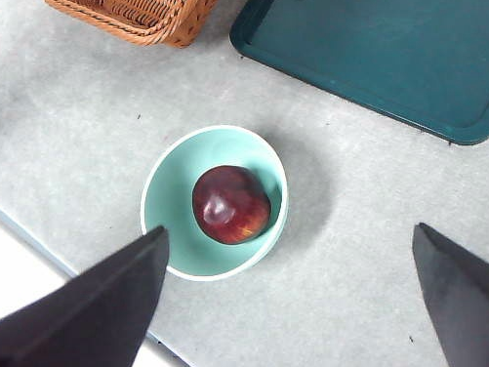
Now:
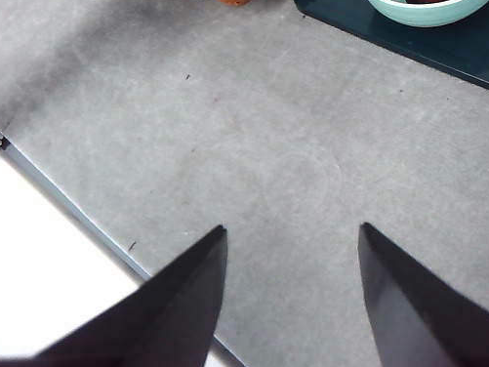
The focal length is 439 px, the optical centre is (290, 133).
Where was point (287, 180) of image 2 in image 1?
hidden
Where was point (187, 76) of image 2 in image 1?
[139, 116]
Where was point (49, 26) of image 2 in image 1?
[2, 71]
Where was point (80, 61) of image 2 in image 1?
[36, 105]
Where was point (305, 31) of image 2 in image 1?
[244, 71]
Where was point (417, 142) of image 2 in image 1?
[342, 170]
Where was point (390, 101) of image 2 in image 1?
[319, 133]
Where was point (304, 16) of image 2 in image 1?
[242, 56]
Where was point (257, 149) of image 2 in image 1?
hidden
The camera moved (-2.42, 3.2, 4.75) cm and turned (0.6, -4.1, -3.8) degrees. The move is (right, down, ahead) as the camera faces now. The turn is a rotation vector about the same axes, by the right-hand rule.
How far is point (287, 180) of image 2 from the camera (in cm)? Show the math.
In image 1: hidden, so can't triangulate
Depth by eye ≈ 34.0 cm
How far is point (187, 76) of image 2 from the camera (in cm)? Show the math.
In image 1: (139, 116)
Lens distortion: small
Corrected for the turn = (139, 116) rotated by (-0.6, 4.1, 3.8) degrees = (175, 112)
Shift in y = 112 − 76 = 36 px
Pixels from centre = 112 − 133 = -21 px
Depth = (focal length × move down − pixels from centre × move ahead) / shift = (439 × 3.2 − (-21) × 4.75) / 36 = (1404.8 − (-99.75)) / 36 = 1504.55 / 36 = 41.8 cm
